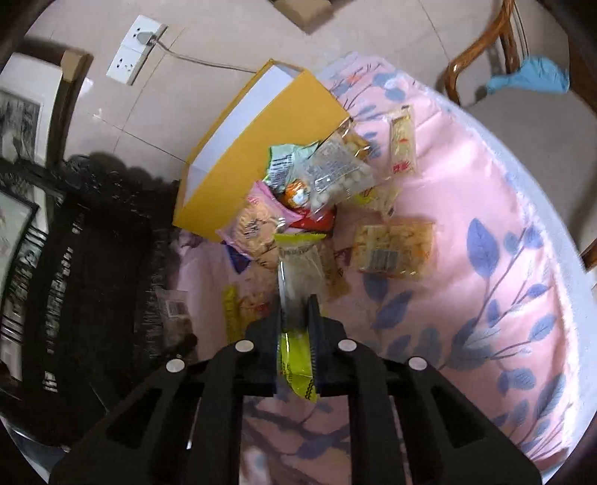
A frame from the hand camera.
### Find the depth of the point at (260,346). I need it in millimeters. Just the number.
82

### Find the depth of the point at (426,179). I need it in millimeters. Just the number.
216

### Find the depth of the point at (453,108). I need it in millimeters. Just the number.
201

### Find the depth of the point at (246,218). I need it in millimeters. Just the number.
316

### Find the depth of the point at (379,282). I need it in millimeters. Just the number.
226

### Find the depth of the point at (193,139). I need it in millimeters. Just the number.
541

